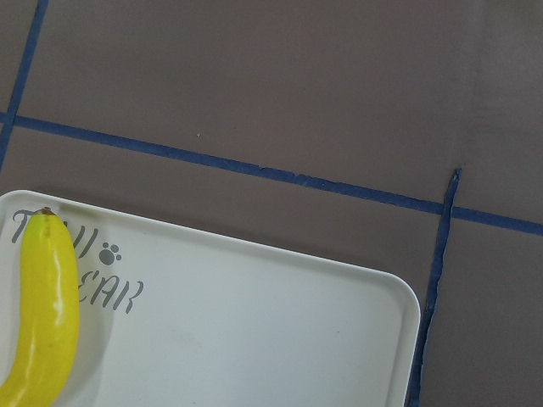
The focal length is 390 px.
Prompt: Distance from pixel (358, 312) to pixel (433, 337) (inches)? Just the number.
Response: 2.6

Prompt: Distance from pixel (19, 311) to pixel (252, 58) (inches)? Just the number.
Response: 12.1

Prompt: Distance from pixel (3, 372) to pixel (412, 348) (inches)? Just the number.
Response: 13.8

